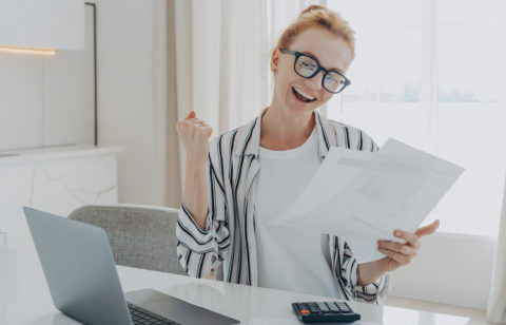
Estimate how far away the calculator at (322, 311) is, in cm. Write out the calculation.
Edge pixels: (295, 315), (359, 314)
Actual size ≈ 11.2 cm
Size in the image = sqrt((359 - 295)^2 + (315 - 314)^2) = 64 px
Focal length ≈ 580 px
Depth = focal length * actual size / size in the image = 580 * 11.2 / 64 = 101.5 cm
